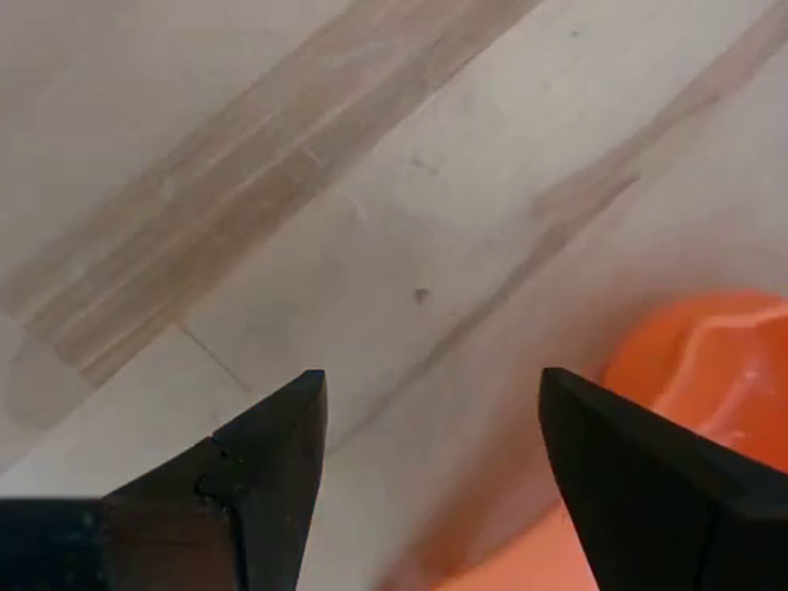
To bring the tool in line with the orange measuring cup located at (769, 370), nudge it right.
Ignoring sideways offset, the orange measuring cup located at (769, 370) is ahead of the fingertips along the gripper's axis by 1.9 cm.
